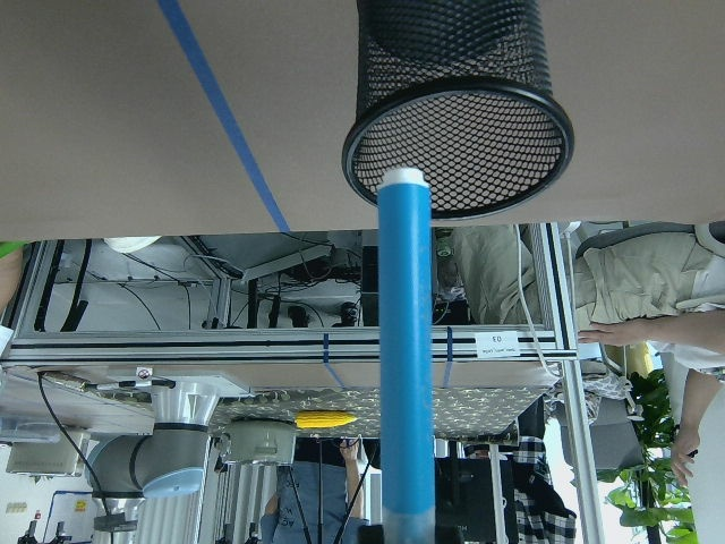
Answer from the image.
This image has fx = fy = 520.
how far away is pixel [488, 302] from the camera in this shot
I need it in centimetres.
145.8
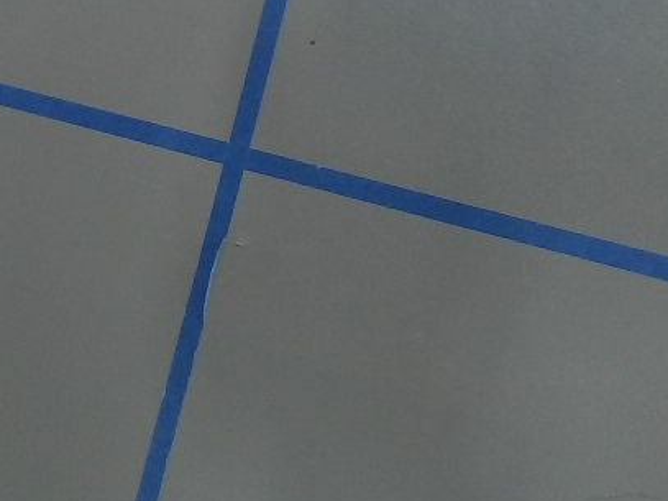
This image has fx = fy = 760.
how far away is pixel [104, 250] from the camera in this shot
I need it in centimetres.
34.8
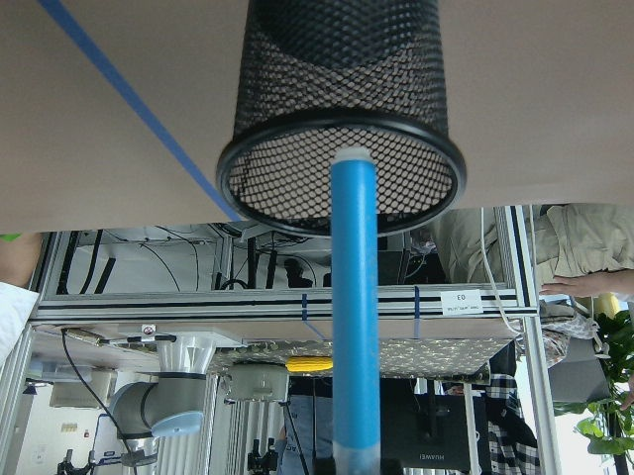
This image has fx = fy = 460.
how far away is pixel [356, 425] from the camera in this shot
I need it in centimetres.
13.1
